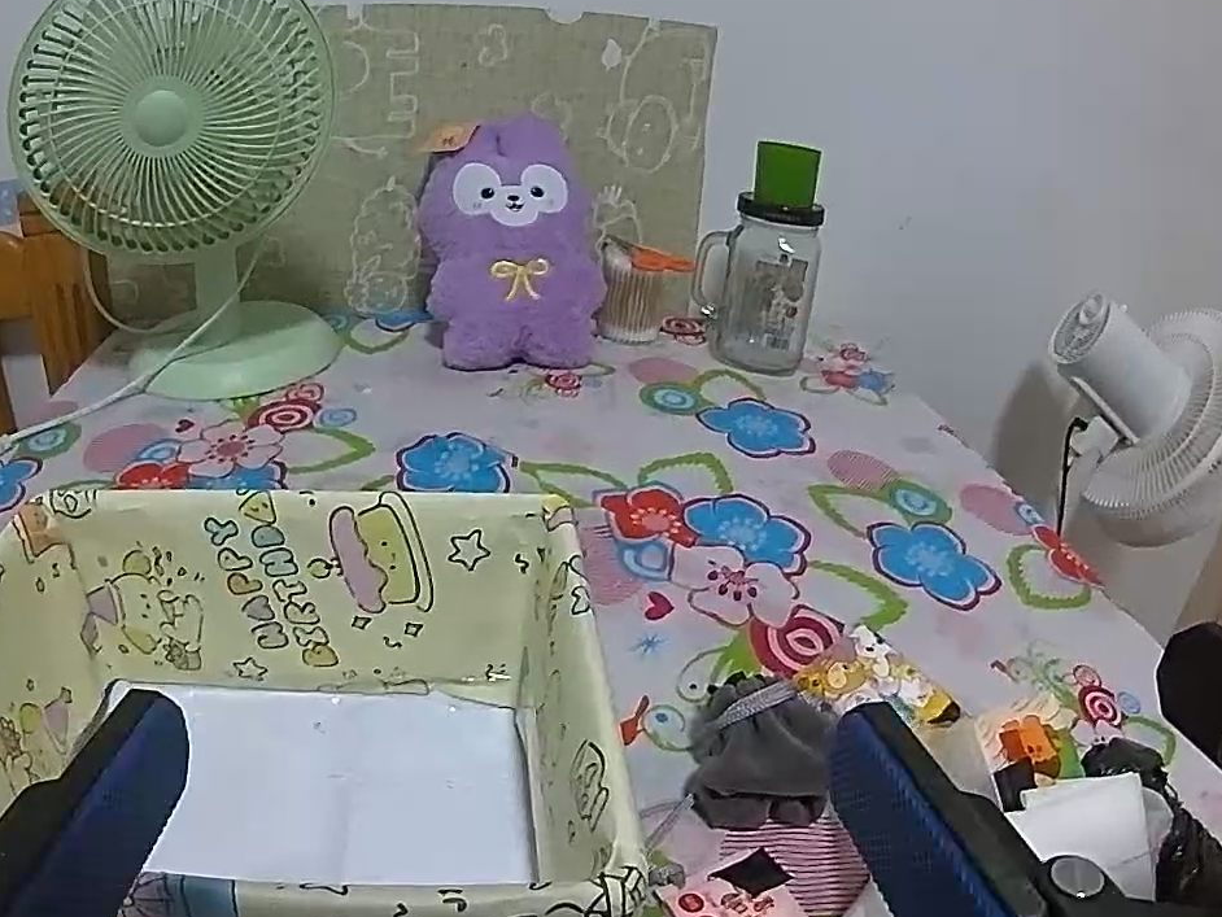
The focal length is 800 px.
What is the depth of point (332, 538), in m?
0.271
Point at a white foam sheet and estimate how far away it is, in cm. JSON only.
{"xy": [305, 786], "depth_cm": 26.5}
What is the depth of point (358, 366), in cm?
62.2
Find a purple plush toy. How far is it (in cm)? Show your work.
Pixel: (507, 206)
Opposite edges: (437, 254), (589, 236)
Apparent size = sqrt((589 - 437)^2 + (254 - 236)^2) = 153 px
Physical size: about 12.3 cm
Distance from the camera = focal length * physical size / apparent size = 800 * 12.3 / 153 = 64.3 cm
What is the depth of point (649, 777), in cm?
28.7
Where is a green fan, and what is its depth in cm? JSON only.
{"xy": [169, 101], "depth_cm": 41.6}
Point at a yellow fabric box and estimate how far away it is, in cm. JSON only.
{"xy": [392, 593], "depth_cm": 27.9}
